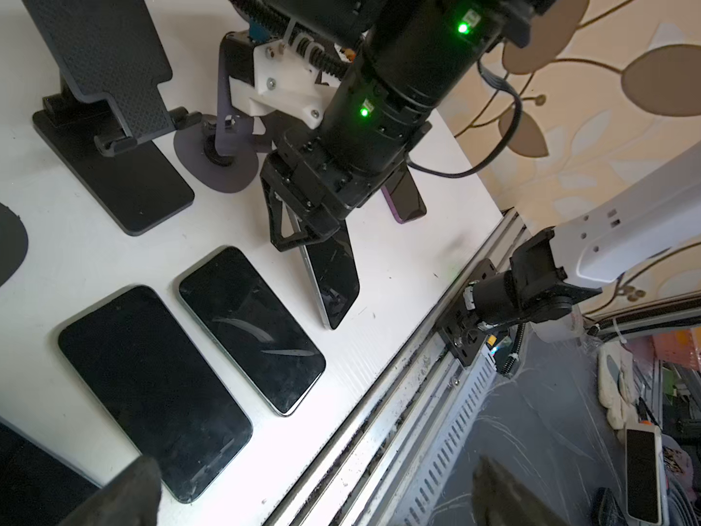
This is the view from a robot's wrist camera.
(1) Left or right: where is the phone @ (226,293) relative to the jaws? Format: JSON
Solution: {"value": "left"}
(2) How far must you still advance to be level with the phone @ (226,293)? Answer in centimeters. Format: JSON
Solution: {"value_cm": 19.7}
